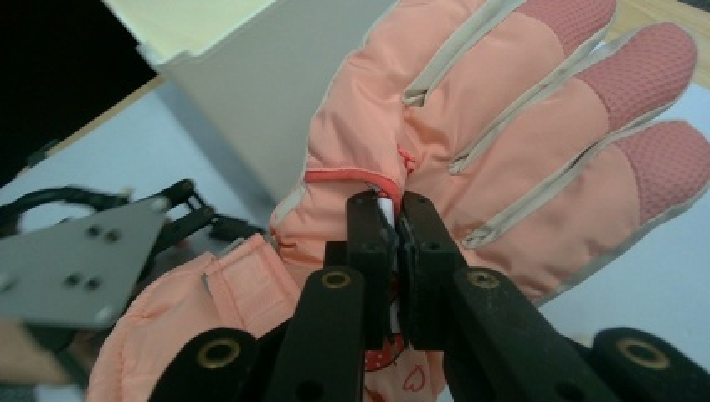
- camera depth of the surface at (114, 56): 449 mm.
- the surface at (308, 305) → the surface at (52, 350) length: 184 mm.
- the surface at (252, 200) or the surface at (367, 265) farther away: The surface at (252, 200).
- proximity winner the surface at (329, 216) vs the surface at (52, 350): The surface at (329, 216).
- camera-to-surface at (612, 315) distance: 209 mm.
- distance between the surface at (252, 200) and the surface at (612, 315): 253 mm.
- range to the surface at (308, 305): 63 mm.
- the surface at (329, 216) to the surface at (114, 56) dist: 481 mm.
